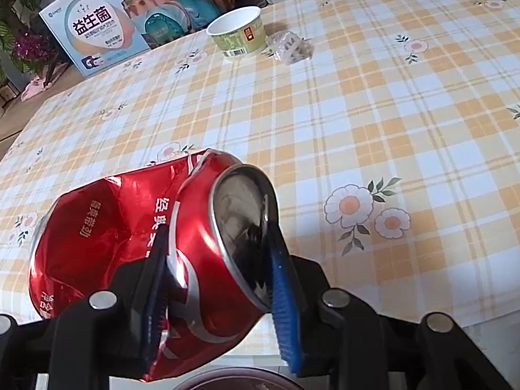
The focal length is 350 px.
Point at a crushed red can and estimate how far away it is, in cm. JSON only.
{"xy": [101, 226], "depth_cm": 14.1}
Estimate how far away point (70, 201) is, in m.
0.140
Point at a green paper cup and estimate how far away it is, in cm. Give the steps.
Location: (237, 33)
Endpoints: (212, 39), (263, 27)
Size in the image = √((263 − 212)² + (39 − 27)²) = 52 px
Real size ≈ 7.5 cm
Depth = focal length × real size ÷ size in the image = 350 × 7.5 ÷ 52 = 50.5 cm
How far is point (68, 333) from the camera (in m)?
0.063
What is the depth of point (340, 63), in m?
0.393
